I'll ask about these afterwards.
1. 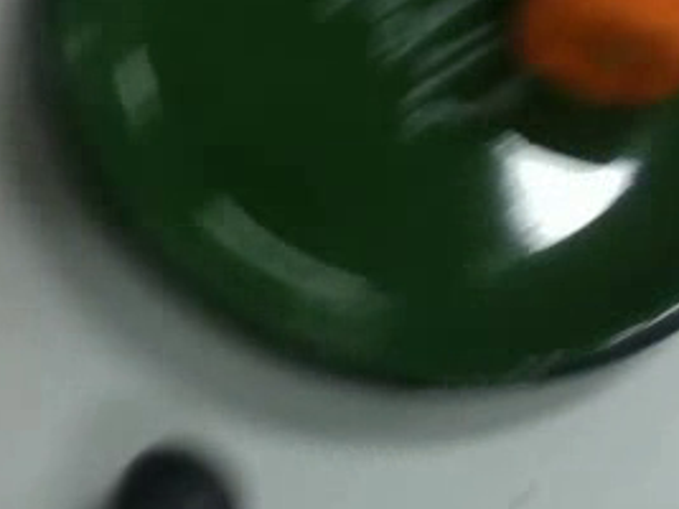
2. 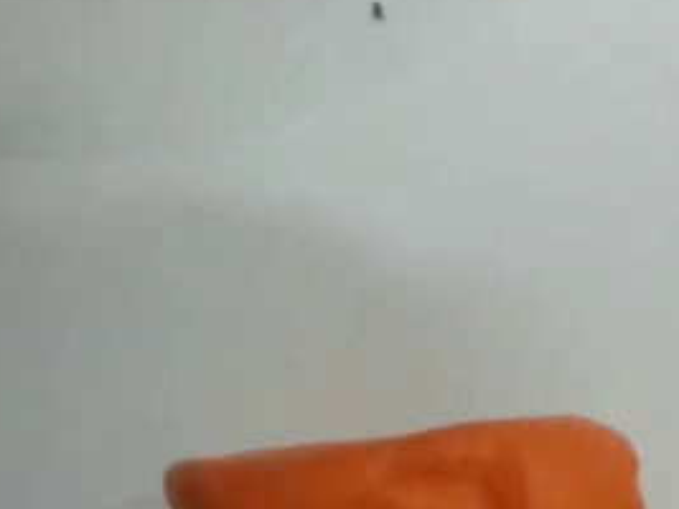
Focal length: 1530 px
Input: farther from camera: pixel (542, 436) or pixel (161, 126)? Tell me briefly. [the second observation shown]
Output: Pixel (161, 126), by depth.
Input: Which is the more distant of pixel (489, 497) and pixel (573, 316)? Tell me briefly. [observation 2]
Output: I'd go with pixel (573, 316).
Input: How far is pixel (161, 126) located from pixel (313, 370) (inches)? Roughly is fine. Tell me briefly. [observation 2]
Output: About 2 inches, straight-line.
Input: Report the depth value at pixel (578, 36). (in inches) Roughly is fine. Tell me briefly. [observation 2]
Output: Roughly 11 inches.
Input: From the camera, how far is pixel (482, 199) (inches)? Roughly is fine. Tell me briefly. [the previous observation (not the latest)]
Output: 17 inches, roughly.
